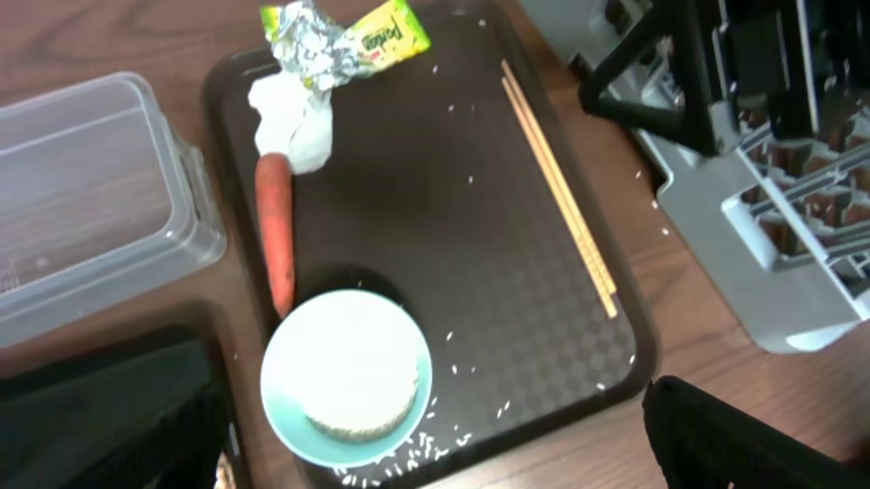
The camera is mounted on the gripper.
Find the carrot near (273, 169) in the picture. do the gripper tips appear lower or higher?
Lower.
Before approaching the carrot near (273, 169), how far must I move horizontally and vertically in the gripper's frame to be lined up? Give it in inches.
5.4 in to the left; 1.3 in down.
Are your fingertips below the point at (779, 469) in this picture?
No.
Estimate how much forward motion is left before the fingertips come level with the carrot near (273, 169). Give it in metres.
0.287 m.
